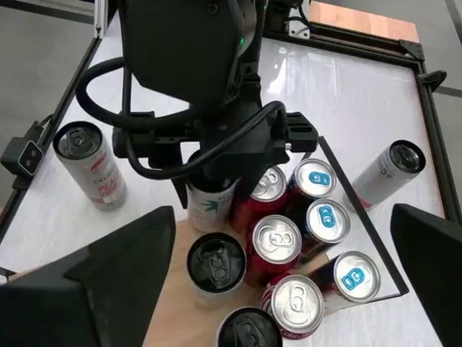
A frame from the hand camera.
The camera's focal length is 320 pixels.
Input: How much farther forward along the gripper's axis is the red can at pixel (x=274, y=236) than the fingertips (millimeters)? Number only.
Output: 197
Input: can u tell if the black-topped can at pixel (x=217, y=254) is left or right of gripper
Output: left
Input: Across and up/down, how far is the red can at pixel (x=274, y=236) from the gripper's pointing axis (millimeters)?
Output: right by 12, then down by 128
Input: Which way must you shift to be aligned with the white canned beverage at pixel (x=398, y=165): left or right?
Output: right
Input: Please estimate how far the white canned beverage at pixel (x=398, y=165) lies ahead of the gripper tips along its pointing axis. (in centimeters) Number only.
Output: 30.9
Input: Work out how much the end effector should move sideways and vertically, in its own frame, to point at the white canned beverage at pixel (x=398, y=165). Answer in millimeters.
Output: right by 188, then down by 86
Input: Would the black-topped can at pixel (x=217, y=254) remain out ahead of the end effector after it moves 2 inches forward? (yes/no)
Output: Yes.
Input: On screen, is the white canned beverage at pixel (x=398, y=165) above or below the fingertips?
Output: Above.
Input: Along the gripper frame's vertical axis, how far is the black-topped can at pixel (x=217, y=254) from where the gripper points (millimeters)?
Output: down by 118
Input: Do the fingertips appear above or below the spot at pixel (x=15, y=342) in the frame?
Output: Above.
